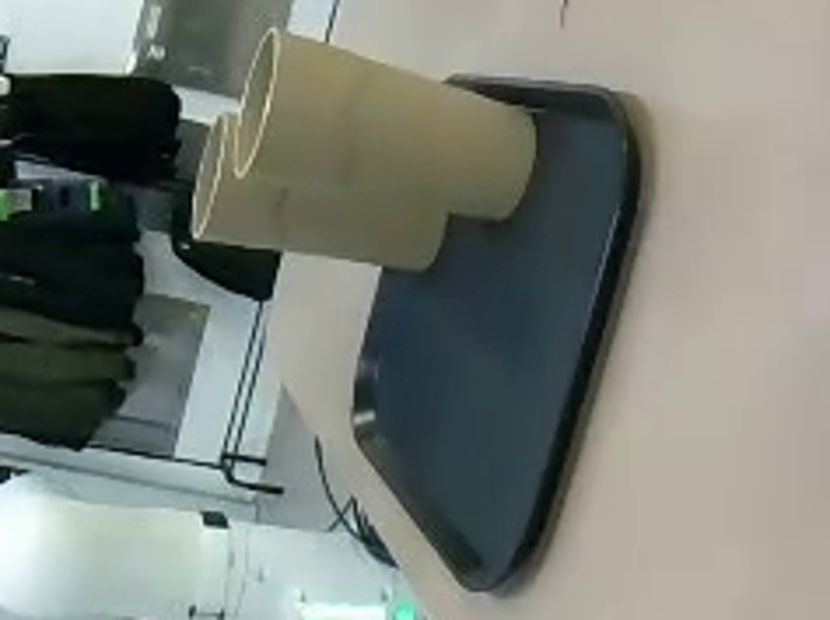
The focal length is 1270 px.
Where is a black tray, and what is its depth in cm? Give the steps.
Pixel: (478, 366)
Edges: (424, 534), (564, 86)
Span in the image = sqrt((564 - 424)^2 + (534 - 86)^2) = 469 px
Physical span ≈ 26.4 cm
Depth = focal length * physical span / span in the image = 1270 * 26.4 / 469 = 71.5 cm
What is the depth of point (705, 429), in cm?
48.0
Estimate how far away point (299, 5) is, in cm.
431.9
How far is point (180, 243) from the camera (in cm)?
445.8
